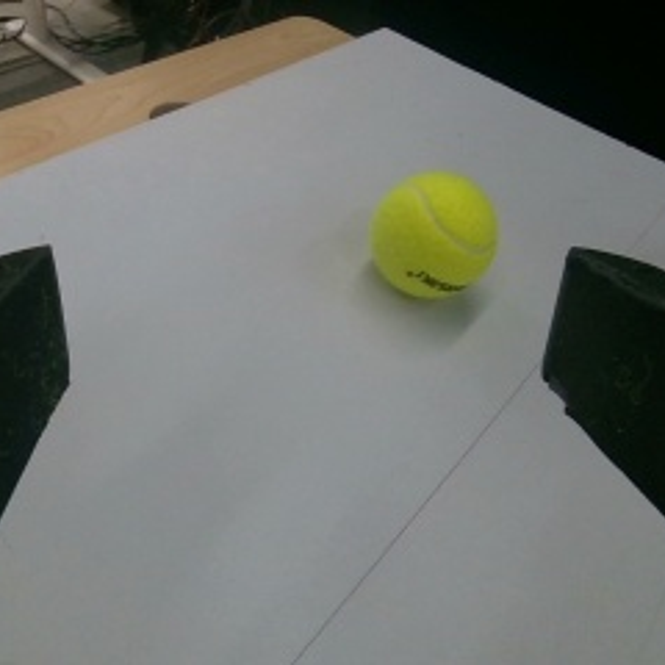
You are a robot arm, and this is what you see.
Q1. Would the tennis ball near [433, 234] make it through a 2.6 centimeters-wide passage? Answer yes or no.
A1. No.

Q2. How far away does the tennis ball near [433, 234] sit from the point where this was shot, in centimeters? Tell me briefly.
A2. From the lens, the tennis ball near [433, 234] is about 29.1 centimeters away.

